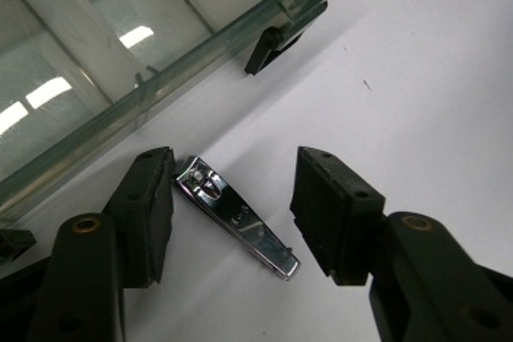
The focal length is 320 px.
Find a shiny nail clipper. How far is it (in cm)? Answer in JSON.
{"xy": [236, 216], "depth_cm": 10.7}
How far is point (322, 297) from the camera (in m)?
0.120
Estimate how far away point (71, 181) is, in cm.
10.1
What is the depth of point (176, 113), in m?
0.114
